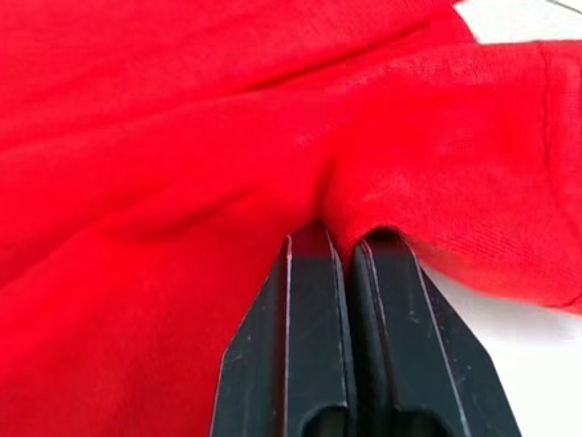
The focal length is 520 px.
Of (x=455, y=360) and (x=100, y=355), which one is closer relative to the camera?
(x=455, y=360)

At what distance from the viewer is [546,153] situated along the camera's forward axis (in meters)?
0.101

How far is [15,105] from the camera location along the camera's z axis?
0.359ft

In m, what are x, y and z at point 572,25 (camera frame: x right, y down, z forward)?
(0.086, -0.059, 0.154)

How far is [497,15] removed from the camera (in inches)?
5.99

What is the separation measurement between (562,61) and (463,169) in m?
0.035

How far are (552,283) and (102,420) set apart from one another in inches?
3.13

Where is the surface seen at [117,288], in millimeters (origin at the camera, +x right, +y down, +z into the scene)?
(-32, 13, 96)

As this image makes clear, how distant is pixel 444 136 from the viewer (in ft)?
0.327

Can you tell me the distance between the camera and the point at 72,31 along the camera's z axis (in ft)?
0.390

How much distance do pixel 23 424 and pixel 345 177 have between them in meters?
0.069

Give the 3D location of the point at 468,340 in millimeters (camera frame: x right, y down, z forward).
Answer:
(22, 15, 65)

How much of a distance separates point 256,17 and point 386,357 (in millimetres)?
89

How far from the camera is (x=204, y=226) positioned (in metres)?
0.099

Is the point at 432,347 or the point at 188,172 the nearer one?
the point at 432,347

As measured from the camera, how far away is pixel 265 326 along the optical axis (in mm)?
67

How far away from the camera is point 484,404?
0.194ft

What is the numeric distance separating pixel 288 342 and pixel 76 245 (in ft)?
0.175

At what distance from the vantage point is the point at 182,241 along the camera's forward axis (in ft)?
0.323

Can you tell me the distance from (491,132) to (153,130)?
0.067m
